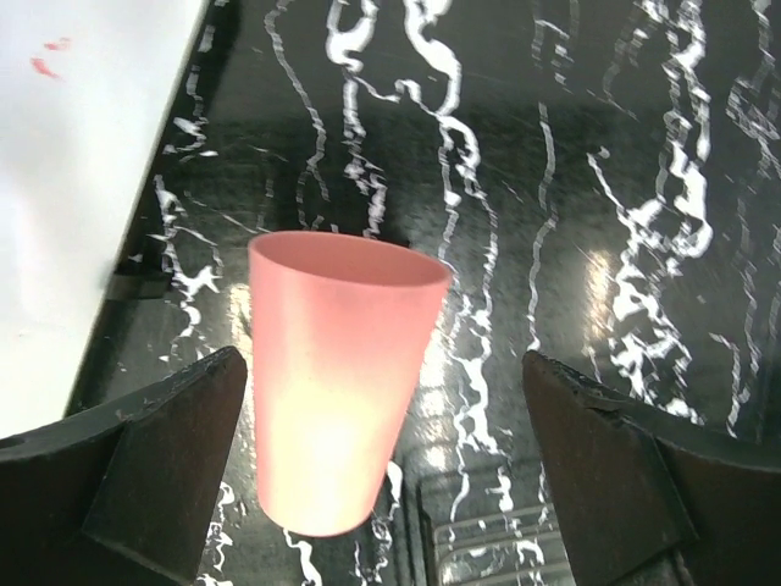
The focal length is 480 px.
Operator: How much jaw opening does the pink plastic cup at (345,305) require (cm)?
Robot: 6.8 centimetres.
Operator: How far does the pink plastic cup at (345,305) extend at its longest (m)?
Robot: 0.140 metres.
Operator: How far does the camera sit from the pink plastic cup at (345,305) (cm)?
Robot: 17.0 centimetres.
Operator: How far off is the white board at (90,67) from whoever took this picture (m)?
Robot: 0.174 metres.
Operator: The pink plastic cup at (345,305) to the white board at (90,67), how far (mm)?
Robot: 129 millimetres.
